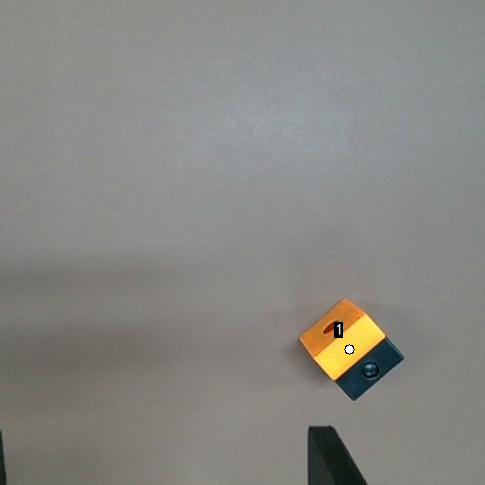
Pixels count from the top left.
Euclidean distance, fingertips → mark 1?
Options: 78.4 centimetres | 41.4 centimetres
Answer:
41.4 centimetres
